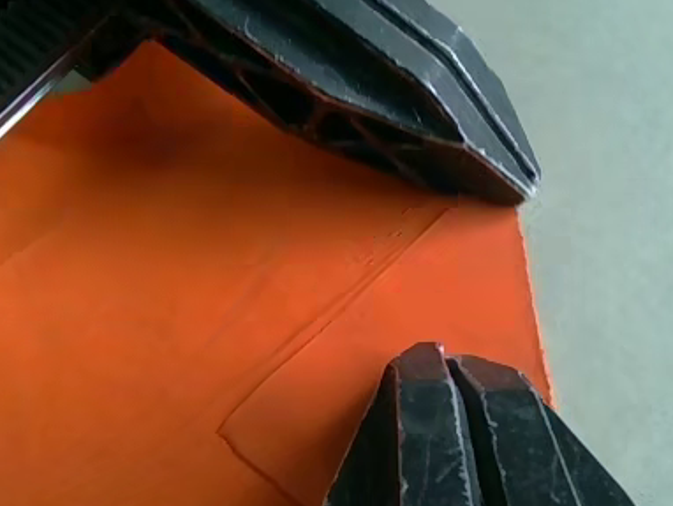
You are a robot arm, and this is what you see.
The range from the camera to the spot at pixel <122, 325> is 112 millimetres.
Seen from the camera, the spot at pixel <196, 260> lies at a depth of 118 millimetres.
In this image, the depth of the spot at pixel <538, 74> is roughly 139 millimetres.
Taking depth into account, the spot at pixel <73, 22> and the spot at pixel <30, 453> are 67 millimetres apart.
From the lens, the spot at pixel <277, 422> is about 100 millimetres away.
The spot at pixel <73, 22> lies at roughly 115 millimetres from the camera.
